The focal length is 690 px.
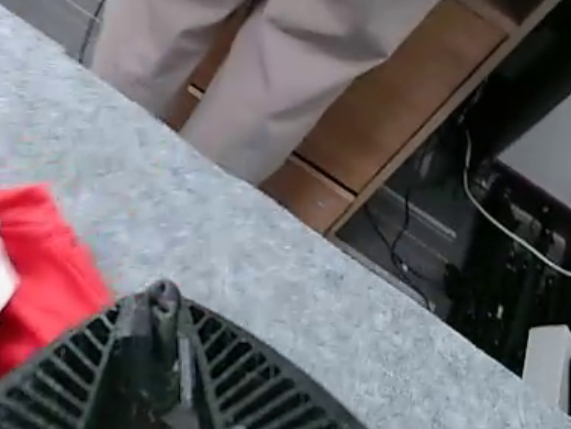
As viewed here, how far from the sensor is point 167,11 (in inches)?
23.82

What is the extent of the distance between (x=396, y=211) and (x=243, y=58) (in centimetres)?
80.7

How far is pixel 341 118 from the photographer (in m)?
0.930

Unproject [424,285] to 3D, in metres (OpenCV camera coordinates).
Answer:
(0.255, 0.132, 1.334)

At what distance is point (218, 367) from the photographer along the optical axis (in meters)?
0.107

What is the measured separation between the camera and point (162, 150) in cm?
41.3

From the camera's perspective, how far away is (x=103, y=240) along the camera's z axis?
36.0 centimetres

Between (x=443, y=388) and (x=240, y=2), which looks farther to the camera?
(x=240, y=2)

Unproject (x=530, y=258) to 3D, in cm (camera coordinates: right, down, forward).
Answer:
(45.0, 8.1, 136.4)

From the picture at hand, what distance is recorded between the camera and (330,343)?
1.250 ft

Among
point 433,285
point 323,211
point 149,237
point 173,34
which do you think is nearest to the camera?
point 149,237

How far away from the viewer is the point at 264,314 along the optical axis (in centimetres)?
37.4

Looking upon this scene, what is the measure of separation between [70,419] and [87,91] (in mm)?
353

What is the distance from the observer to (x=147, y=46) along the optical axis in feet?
2.085

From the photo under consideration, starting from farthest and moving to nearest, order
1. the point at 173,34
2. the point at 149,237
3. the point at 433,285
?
the point at 433,285 > the point at 173,34 > the point at 149,237

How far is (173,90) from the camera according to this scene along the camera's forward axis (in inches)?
27.50

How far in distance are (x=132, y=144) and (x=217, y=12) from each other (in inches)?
10.24

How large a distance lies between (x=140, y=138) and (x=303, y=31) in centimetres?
25.6

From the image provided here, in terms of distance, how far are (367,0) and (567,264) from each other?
38.67 inches

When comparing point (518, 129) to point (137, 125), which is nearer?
point (137, 125)

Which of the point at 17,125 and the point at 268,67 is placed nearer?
the point at 17,125

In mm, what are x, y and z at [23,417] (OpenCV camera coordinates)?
(-35, 28, 91)

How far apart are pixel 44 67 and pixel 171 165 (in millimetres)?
103
